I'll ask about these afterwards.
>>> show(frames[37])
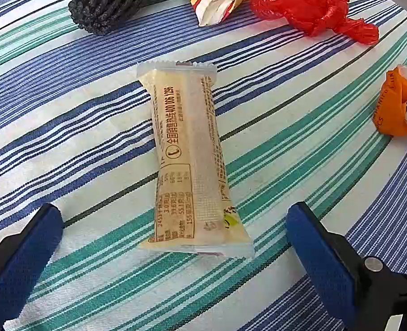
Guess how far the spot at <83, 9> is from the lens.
Its depth is about 14.2 cm.
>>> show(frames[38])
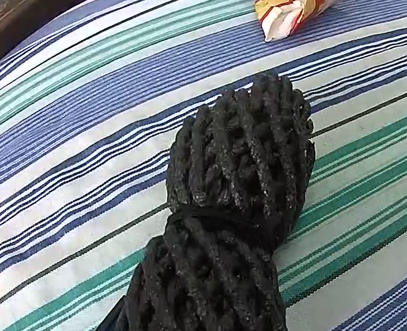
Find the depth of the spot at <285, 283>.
11.4 cm from the camera.
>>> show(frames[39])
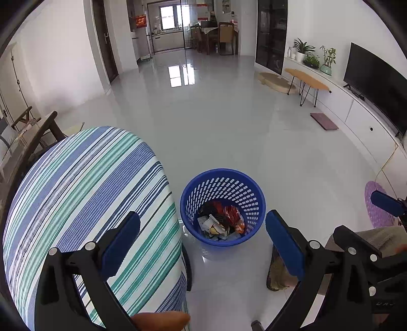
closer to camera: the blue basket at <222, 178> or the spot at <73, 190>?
That's the spot at <73, 190>.
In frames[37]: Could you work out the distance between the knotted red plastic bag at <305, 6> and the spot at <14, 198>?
Close to 22.6 cm.
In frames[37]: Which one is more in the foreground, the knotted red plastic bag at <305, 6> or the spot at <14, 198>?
That would be the spot at <14, 198>.
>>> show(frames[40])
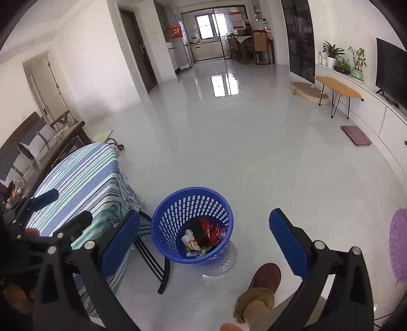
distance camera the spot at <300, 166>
Estimated at 80.3 cm.
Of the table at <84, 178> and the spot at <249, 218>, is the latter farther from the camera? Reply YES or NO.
YES
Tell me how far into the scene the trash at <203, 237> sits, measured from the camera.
It's roughly 53.7 cm from the lens.
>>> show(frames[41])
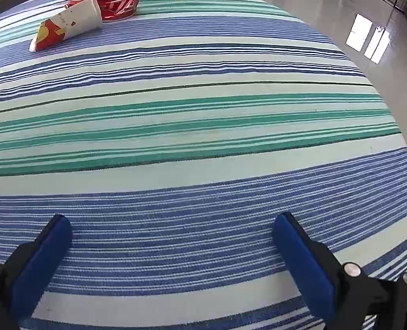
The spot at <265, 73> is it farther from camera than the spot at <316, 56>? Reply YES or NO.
NO
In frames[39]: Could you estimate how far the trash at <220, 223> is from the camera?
Looks like 54.7 cm.
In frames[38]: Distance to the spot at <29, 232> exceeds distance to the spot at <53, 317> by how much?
Roughly 3.2 cm.
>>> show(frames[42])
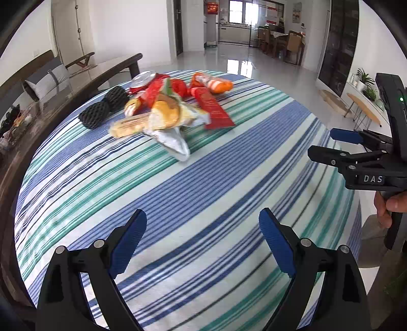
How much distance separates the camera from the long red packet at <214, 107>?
That's 22.3 cm.
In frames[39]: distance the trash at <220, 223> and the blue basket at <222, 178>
It comes to 16.4 cm.
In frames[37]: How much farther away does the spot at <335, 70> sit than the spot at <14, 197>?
My estimate is 6.9 cm.
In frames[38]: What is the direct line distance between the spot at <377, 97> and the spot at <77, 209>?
Estimated: 16.2 cm.
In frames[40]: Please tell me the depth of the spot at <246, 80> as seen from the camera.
214.8 cm or so.
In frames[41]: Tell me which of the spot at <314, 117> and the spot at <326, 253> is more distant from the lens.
I think the spot at <314, 117>.
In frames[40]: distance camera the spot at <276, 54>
It's about 269.2 cm away.
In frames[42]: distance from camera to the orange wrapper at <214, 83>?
I'd estimate 26.4 cm.
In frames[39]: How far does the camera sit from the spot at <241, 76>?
Close to 189.4 cm.
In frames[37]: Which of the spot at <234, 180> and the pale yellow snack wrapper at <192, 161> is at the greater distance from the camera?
Probably the spot at <234, 180>.
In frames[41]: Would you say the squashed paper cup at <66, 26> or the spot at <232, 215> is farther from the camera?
The squashed paper cup at <66, 26>, by depth.
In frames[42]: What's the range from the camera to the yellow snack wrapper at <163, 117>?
Somewhere near 16.0 cm.
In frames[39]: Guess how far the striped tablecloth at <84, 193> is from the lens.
It's roughly 23.5 cm from the lens.
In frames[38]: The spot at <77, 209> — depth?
Roughly 15.7 cm.
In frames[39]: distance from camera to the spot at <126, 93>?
Approximately 182.0 cm.
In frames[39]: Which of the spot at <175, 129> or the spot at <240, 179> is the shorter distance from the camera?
The spot at <240, 179> is the nearer one.
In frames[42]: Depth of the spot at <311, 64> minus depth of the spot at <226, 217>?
The gap is 234.1 cm.
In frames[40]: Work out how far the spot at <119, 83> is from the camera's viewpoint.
Around 208.8 cm.
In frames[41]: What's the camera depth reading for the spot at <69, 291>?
Its depth is about 9.0 cm.
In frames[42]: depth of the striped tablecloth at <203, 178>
The depth is 17.0 cm.
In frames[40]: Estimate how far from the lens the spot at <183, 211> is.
58.2 cm.
